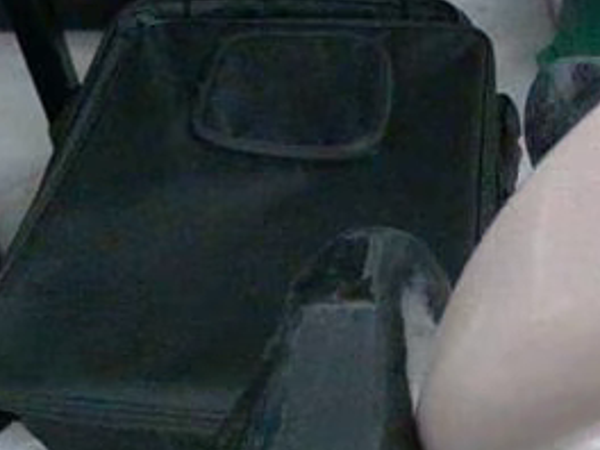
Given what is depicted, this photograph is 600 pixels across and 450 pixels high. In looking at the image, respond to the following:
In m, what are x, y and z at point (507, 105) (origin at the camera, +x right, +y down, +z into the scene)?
(0.189, -0.109, 0.820)

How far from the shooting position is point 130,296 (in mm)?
686

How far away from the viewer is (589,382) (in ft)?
0.197

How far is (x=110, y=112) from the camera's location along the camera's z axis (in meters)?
0.842

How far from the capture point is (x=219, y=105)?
84.1 cm

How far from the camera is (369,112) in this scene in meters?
0.822

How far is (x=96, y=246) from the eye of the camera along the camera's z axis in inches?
28.48

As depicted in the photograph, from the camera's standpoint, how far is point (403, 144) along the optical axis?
0.790 m

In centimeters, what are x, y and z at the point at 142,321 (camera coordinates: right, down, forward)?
(-11.1, 6.8, 66.7)

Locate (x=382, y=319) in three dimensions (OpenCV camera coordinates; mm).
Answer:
(7, 7, 71)

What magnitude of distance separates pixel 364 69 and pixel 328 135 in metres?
0.092

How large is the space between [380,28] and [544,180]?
0.856 metres

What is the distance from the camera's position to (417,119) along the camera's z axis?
810mm

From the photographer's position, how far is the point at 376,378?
65mm
